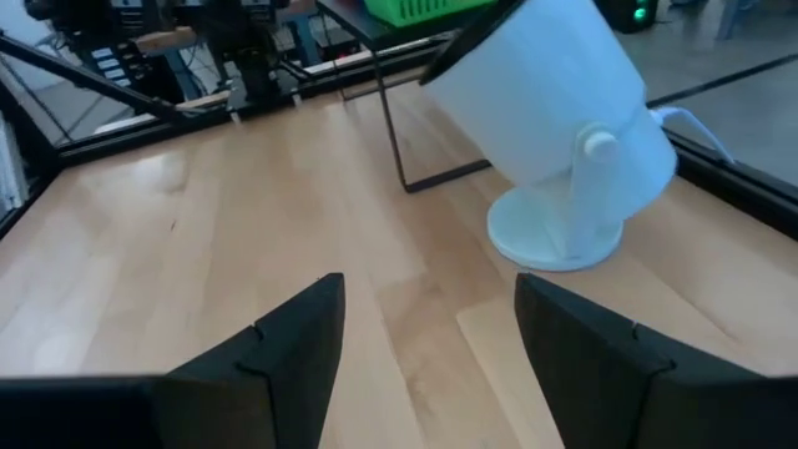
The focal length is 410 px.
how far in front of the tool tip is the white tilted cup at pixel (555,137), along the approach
137 mm
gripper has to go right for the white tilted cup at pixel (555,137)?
yes
